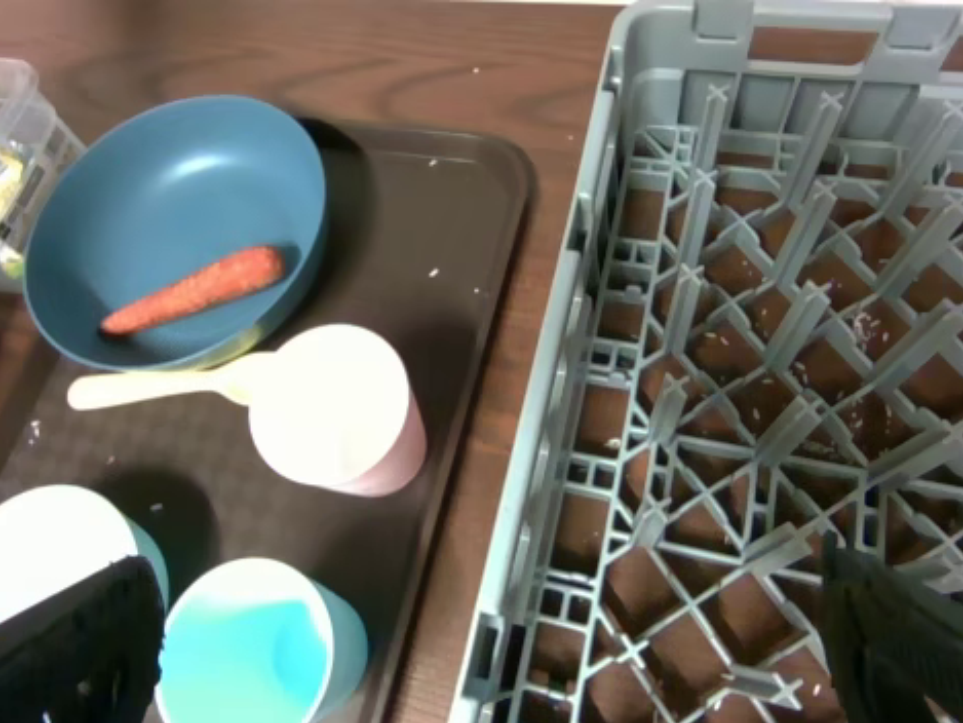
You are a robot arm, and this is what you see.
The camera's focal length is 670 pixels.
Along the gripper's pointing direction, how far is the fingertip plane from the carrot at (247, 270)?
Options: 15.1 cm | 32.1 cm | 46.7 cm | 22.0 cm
32.1 cm
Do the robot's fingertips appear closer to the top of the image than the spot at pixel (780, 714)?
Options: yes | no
yes
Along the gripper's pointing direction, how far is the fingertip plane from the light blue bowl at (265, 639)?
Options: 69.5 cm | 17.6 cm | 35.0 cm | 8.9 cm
17.6 cm
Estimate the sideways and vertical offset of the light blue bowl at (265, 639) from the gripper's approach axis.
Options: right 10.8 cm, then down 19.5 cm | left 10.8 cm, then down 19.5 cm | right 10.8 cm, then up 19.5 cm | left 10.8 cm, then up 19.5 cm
left 10.8 cm, then down 19.5 cm
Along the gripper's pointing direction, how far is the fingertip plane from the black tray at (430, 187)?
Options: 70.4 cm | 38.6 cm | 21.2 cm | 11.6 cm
38.6 cm
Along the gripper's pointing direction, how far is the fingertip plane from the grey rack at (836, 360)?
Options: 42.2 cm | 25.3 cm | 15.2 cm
25.3 cm
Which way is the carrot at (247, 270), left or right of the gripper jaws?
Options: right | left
left
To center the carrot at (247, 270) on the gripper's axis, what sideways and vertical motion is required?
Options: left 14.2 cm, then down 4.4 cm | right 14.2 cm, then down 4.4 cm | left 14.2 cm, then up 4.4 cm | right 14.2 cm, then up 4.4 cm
left 14.2 cm, then down 4.4 cm
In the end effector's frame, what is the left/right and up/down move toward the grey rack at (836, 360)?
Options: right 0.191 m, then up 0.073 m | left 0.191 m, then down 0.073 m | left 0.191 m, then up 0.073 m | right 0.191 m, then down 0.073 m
right 0.191 m, then down 0.073 m
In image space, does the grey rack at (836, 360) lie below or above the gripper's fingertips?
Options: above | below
above
